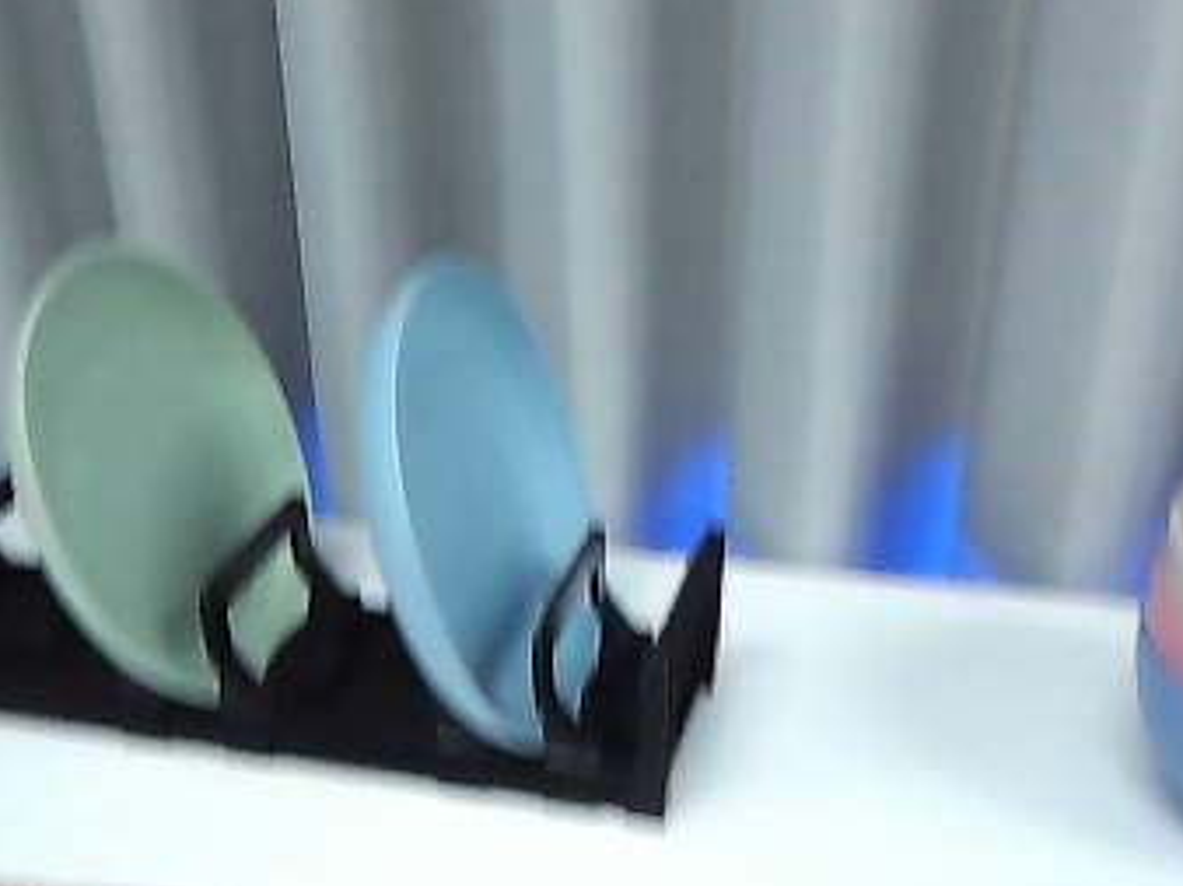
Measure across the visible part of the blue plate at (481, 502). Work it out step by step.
Physical size ≈ 19.1 cm
Opposite edges: (413, 270), (544, 743)
Size in the image = sqrt((544 - 413)^2 + (743 - 270)^2) = 491 px
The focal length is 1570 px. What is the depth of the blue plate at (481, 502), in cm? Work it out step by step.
Distance from the camera = focal length * physical size / size in the image = 1570 * 19.1 / 491 = 61.1 cm
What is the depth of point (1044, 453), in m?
0.75
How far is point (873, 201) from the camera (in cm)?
69.7
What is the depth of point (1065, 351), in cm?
71.8
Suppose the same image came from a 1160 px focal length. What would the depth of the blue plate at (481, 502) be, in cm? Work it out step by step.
Distance from the camera = focal length * physical size / size in the image = 1160 * 19.1 / 491 = 45.1 cm
